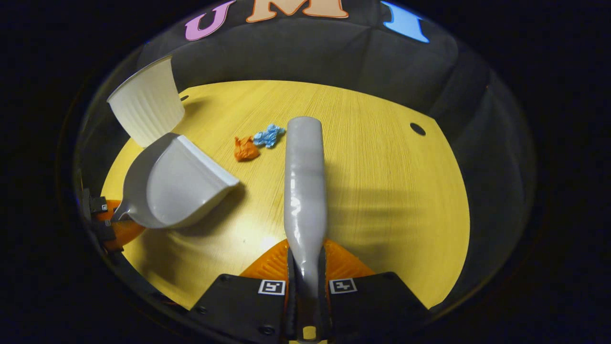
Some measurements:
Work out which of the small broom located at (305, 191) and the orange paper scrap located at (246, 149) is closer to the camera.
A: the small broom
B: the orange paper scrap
A
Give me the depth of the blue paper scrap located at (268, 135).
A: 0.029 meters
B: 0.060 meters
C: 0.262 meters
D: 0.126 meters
C
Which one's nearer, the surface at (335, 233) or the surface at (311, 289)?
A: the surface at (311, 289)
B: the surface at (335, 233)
A
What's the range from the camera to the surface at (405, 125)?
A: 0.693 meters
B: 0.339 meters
B
